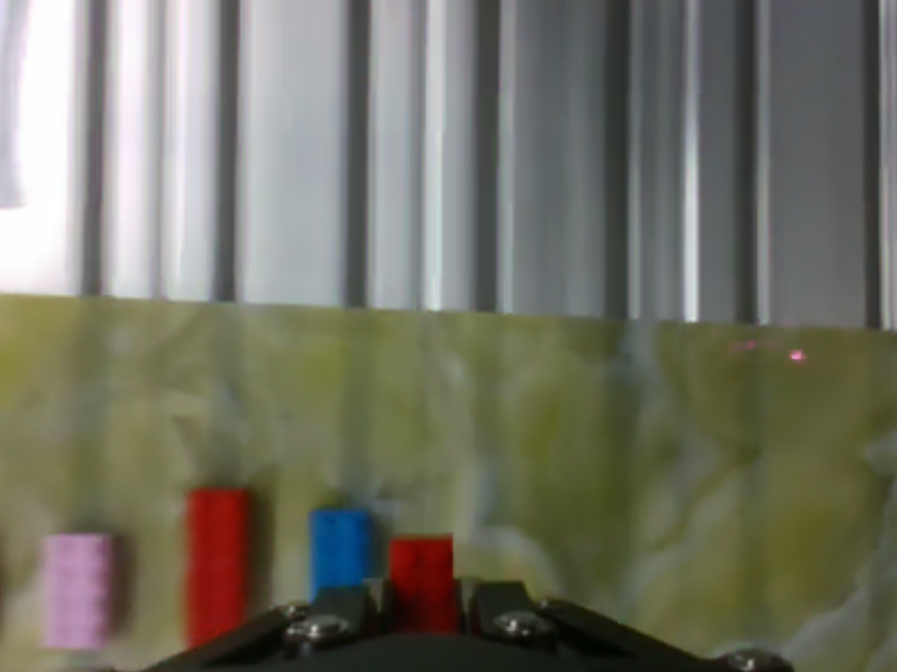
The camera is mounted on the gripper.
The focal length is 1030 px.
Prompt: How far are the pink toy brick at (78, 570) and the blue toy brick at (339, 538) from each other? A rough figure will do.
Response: Roughly 73 mm.

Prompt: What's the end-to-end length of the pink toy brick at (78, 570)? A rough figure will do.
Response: Roughly 31 mm.

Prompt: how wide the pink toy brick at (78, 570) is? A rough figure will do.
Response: Roughly 17 mm.

